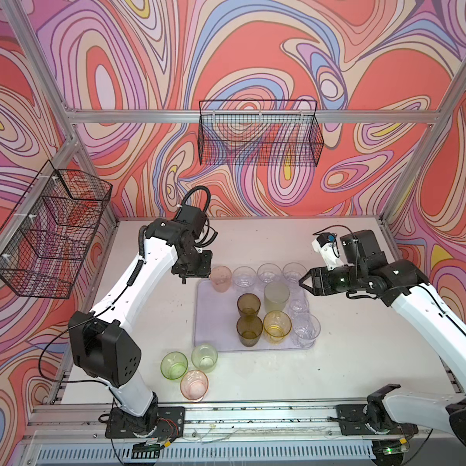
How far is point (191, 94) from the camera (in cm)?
88.7
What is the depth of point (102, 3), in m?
0.72
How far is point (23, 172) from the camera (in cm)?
74.9
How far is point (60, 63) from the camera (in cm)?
80.4
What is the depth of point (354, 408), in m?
0.77
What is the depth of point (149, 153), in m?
1.03
